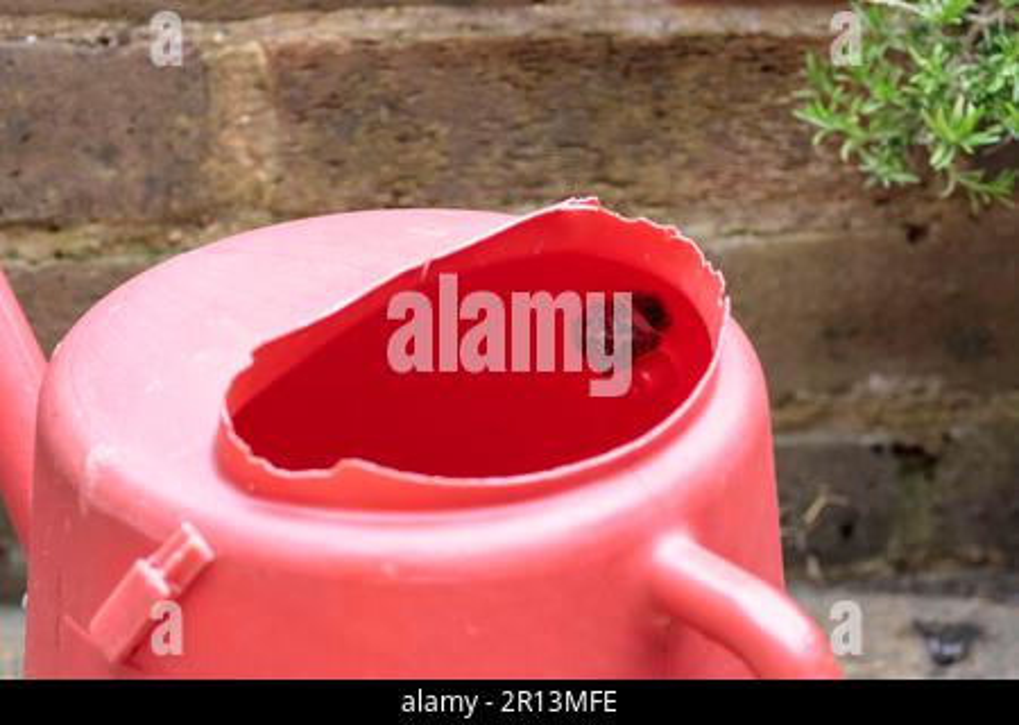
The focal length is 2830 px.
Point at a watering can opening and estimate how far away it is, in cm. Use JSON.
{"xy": [485, 359], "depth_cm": 81.9}
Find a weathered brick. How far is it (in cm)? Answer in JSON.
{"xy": [551, 116], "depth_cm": 102.8}
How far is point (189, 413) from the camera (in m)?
0.737
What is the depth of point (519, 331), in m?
0.802
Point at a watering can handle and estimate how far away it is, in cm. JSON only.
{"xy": [739, 612], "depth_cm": 66.9}
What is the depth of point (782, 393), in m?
1.096
